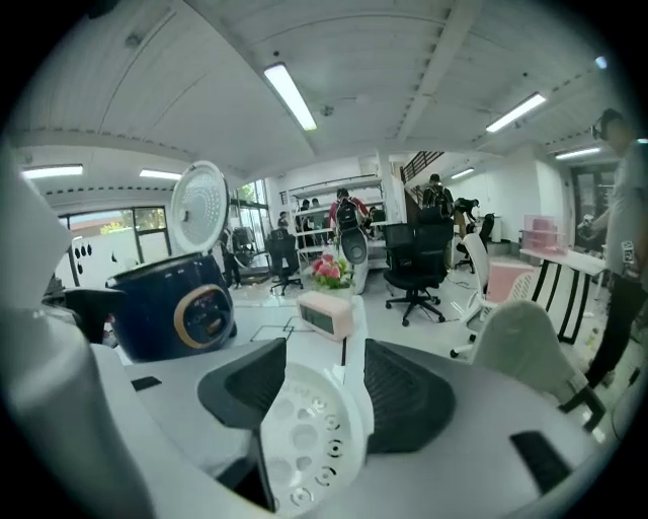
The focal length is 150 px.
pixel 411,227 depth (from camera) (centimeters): 214.4
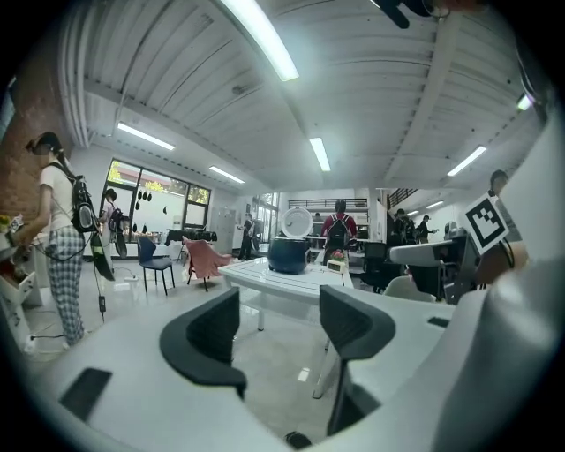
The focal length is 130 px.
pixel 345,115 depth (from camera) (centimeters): 155.2
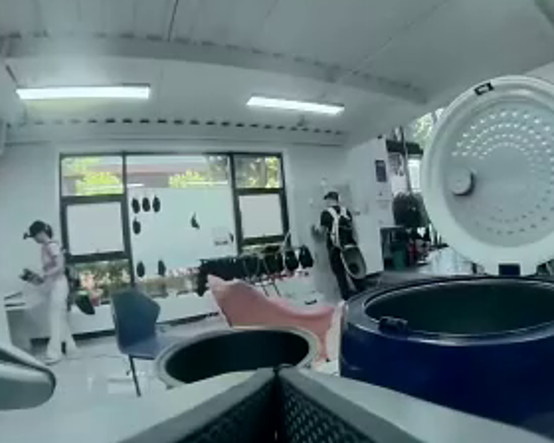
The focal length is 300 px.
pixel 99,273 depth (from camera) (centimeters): 350.9
